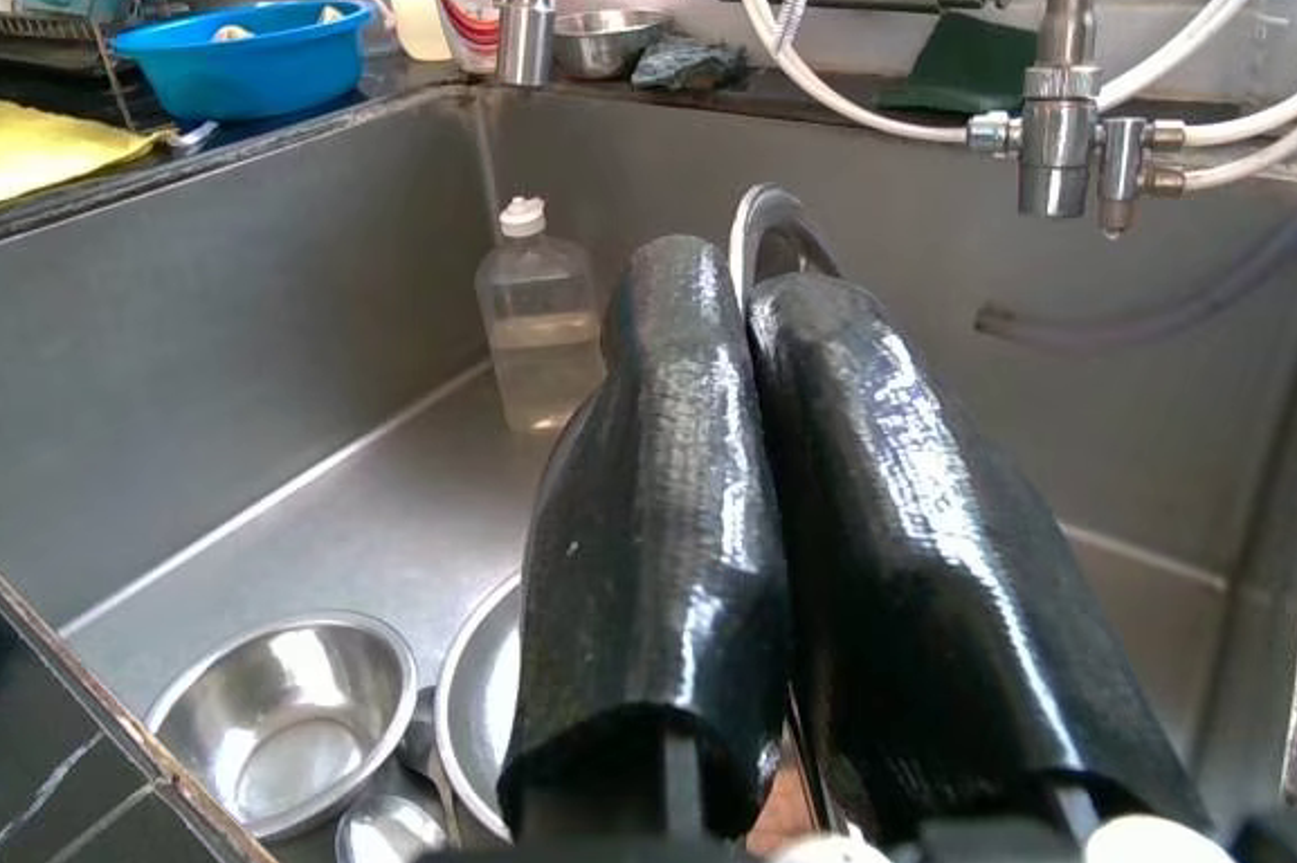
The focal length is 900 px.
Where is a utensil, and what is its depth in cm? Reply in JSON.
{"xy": [383, 830], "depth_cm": 35.7}
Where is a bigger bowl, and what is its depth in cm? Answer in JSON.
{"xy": [284, 720], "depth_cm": 42.6}
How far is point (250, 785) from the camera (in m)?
0.402
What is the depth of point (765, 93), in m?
0.516
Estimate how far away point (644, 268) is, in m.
0.086
